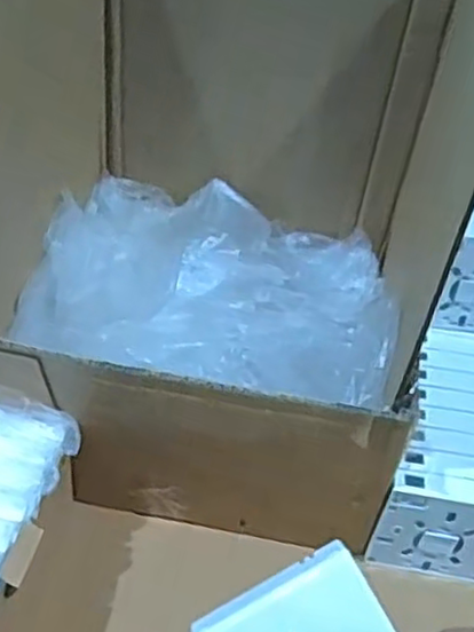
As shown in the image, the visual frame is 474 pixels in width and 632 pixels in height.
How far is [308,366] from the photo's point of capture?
1.691 ft

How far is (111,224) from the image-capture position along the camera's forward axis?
62.9cm

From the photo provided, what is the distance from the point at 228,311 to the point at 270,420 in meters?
0.147

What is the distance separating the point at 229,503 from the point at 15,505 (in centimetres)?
16.5

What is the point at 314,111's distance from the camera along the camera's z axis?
25.95 inches

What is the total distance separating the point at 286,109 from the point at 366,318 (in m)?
0.231

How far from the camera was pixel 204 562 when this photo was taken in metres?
0.538

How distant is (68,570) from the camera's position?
505 millimetres

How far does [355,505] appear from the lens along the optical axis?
0.538 m

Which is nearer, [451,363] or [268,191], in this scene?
[451,363]

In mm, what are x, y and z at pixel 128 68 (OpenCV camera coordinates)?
(-92, -208, 658)

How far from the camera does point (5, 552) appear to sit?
0.415 m

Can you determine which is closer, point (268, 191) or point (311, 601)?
point (311, 601)

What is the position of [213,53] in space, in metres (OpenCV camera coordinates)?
(-0.020, -0.216, 0.648)

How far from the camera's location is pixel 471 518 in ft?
1.657

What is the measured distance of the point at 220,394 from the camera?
462mm

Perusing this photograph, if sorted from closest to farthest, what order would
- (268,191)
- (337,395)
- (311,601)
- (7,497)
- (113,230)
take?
(311,601), (7,497), (337,395), (113,230), (268,191)

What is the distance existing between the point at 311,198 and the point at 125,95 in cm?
19.0

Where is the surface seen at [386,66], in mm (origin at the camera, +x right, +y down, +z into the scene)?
(119, -198, 636)

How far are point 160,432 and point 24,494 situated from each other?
10.3 cm

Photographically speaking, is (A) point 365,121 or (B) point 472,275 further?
(A) point 365,121

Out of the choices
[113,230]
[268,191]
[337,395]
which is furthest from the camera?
[268,191]

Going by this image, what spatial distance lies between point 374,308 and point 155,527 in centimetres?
22.5
